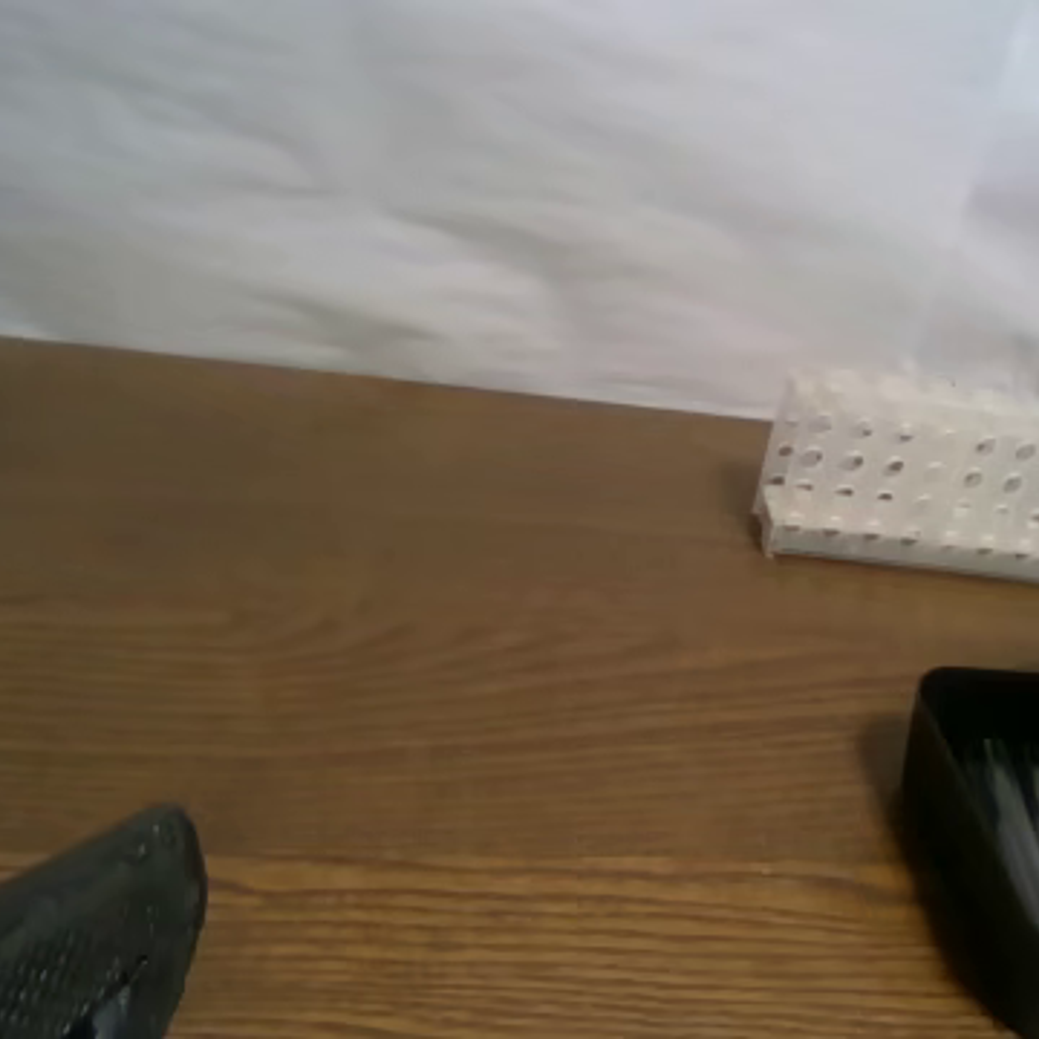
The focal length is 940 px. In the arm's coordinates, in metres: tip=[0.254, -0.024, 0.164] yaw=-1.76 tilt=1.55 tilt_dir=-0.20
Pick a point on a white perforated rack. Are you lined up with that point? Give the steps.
White perforated rack: pixel (922, 474)
Going straight down, the gripper lands: below the picture
Gap right in the picture ≈ 0.140 m
Gap up in the picture ≈ 0.383 m
Picture right, in the arm's axes = (cos(yaw), sin(yaw)) = (cos(-1.76), sin(-1.76)) = (-0.188, -0.982)
Picture up, in the arm's axes = (-sin(yaw), cos(yaw)) = (0.982, -0.188)
Move = gap right × picture right + gap up × picture up = 0.140 × (-0.188, -0.982) + 0.383 × (0.982, -0.188) = (0.350, -0.209) m
Goal = tip + move = (0.254, -0.024) + (0.350, -0.209) = (0.604, -0.233) m
Length of the move = √(0.350² + (-0.209)²) = 0.408 m
Lined up (within 0.02 m)? 0.408 ≥ 0.02, so no
